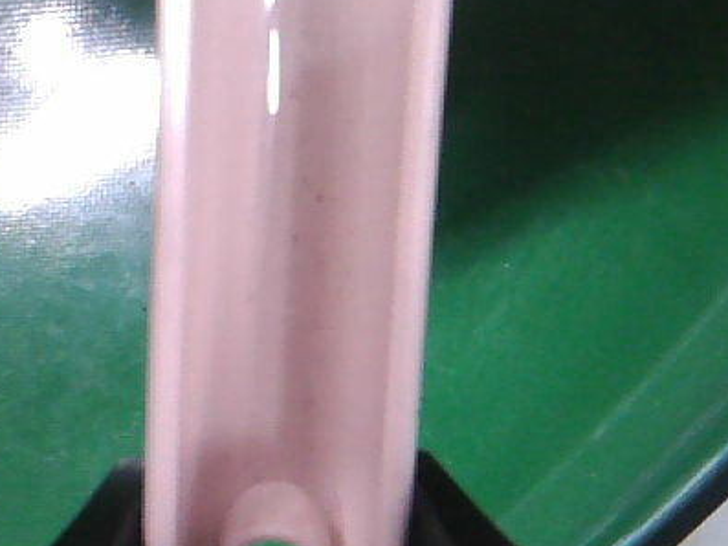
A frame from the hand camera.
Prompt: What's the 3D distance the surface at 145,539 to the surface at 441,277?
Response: 4.6 in

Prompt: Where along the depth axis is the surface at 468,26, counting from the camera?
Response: 7.0 in

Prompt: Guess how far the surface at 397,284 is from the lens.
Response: 4.0 in

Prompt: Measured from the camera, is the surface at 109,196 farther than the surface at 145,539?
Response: yes

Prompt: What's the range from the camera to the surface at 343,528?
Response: 3.7 in

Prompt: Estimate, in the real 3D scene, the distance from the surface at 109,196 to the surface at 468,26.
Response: 3.2 in

